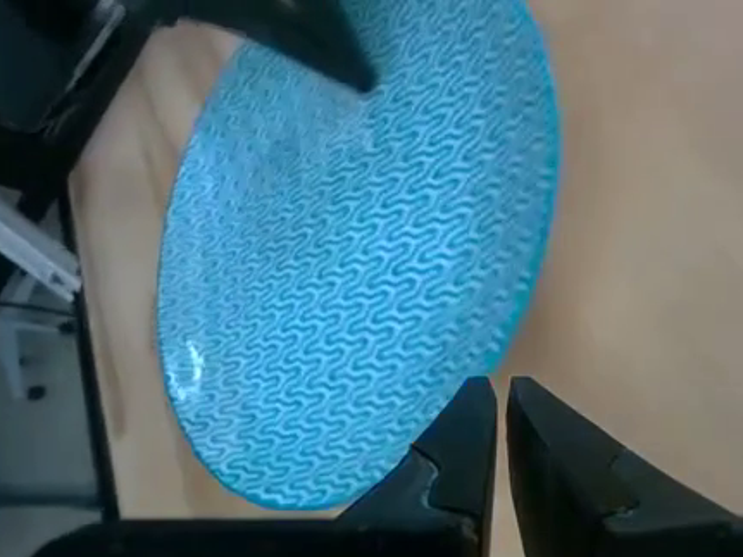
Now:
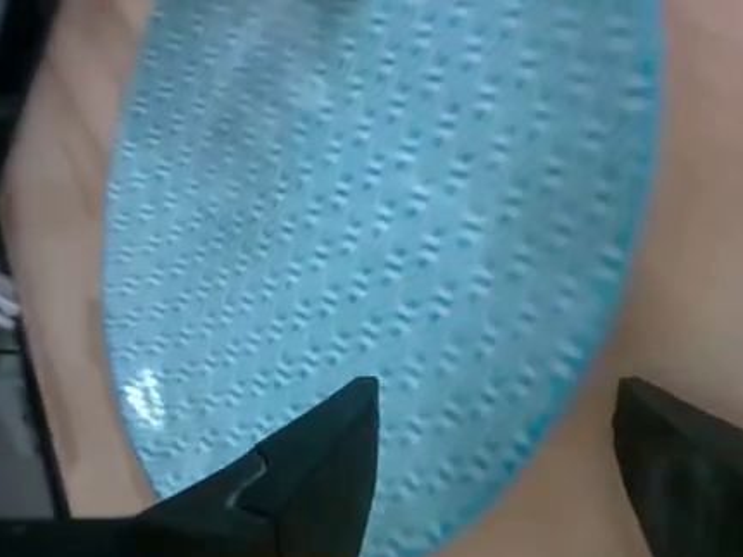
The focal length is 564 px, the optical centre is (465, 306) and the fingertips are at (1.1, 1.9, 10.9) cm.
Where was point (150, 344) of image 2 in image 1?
[196, 338]
